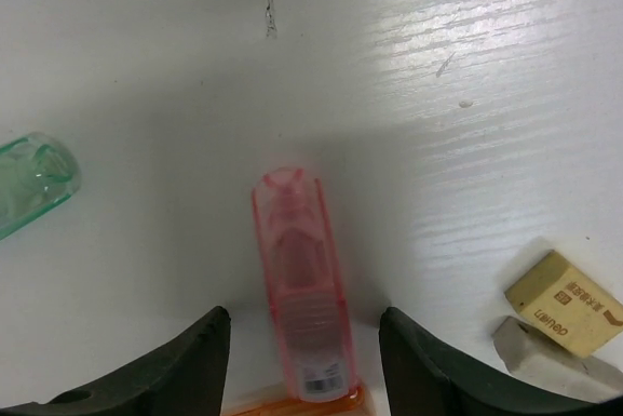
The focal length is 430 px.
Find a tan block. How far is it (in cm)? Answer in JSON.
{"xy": [555, 296], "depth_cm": 12.7}
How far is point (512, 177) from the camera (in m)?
0.122
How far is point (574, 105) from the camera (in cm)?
11.2
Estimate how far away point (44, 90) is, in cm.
11.3
